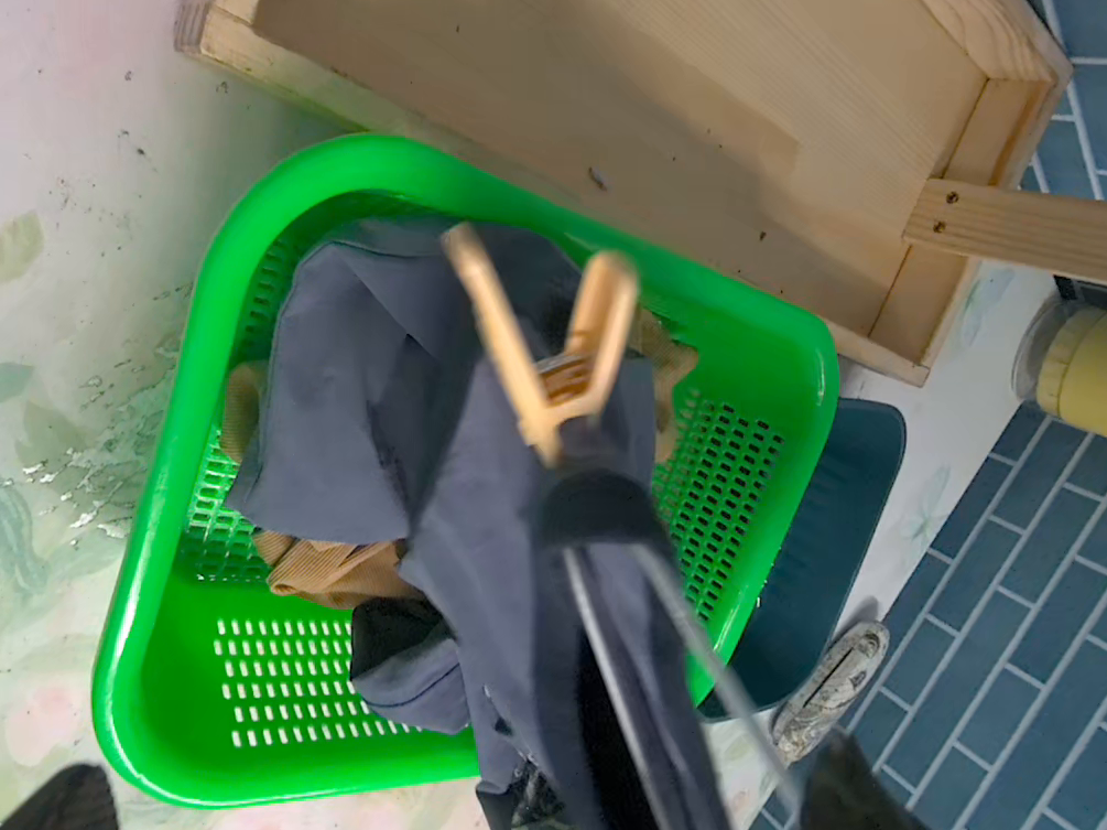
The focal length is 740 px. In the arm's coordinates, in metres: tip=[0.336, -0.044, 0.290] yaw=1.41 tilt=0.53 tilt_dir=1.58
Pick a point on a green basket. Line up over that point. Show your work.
Green basket: pixel (229, 713)
Spot straight below the gripper: (125, 252)
Offset right in the picture ≈ 0.006 m
Offset up in the picture ≈ -0.184 m
Picture right, in the arm's axes = (cos(yaw), sin(yaw)) = (cos(1.41), sin(1.41)) = (0.160, 0.987)
Picture up, in the arm's axes = (-sin(yaw), cos(yaw)) = (-0.987, 0.160)
Move = offset right × picture right + offset up × picture up = 0.006 × (0.160, 0.987) + (-0.184) × (-0.987, 0.160) = (0.183, -0.024) m
New position = tip + move = (0.336, -0.044) + (0.183, -0.024) = (0.519, -0.068) m
Distance to move = √(0.183² + (-0.024)²) = 0.185 m
Lined up before the move (within 0.02 m)? 0.185 ≥ 0.02, so no
